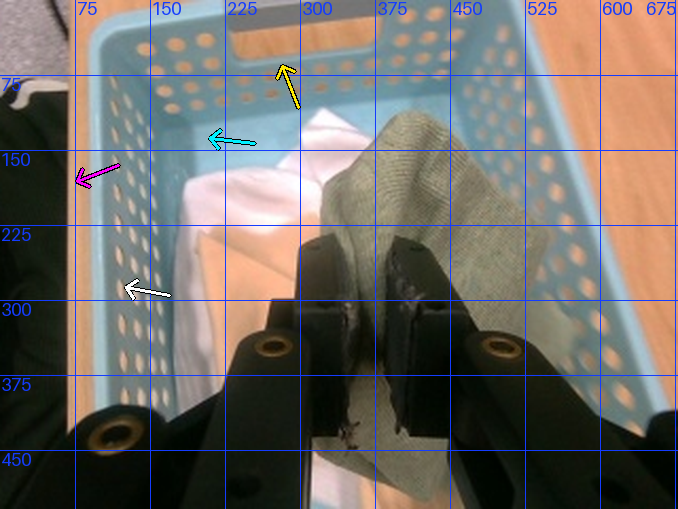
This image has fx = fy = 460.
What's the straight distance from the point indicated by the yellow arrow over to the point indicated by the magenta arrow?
A string stretched from the point indicated by the yellow arrow to the point indicated by the magenta arrow would measure 5.5 inches.
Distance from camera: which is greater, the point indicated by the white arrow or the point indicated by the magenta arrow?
Out of the point indicated by the white arrow and the point indicated by the magenta arrow, the one further from the camera is the point indicated by the magenta arrow.
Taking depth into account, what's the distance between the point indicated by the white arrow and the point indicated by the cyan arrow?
The estimated distance from the point indicated by the cyan arrow to the point indicated by the white arrow is 5.0 inches.
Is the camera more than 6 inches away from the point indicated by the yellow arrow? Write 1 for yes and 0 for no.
1
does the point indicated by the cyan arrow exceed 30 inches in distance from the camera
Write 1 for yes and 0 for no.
0
